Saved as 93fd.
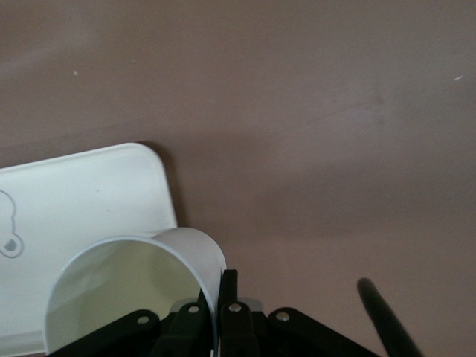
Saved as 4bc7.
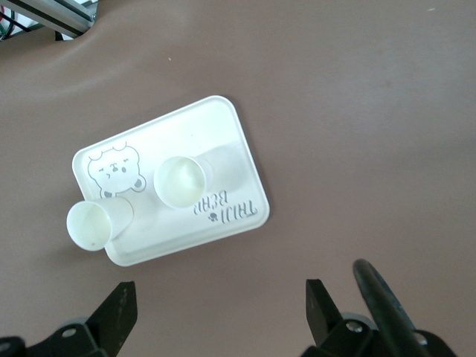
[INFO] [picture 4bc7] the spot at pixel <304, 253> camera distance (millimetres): 469
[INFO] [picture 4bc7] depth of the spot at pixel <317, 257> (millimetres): 466
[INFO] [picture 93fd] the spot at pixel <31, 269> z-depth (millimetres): 334
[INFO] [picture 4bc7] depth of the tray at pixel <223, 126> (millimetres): 459
